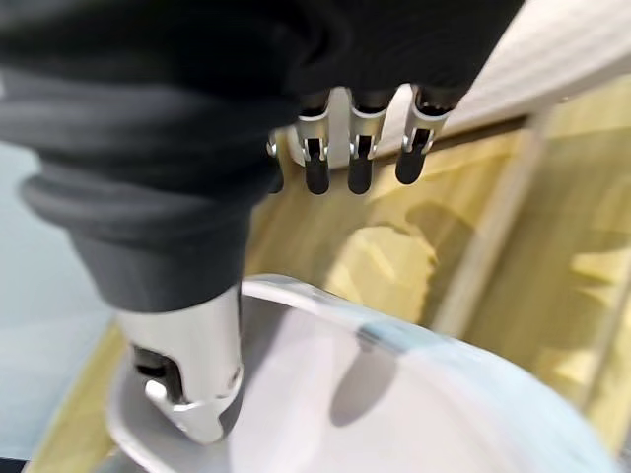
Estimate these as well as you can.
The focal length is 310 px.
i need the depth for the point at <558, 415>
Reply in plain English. 9.1 cm.
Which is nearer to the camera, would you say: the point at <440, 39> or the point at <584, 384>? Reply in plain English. That would be the point at <440, 39>.
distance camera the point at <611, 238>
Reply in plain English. It's about 11.9 cm away.
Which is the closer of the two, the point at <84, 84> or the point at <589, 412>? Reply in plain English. The point at <84, 84> is closest.
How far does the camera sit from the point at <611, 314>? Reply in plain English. It's roughly 11.6 cm from the lens.
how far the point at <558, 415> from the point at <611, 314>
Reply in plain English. approx 5.3 cm
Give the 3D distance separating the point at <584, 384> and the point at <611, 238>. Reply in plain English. Estimated: 5.7 cm.
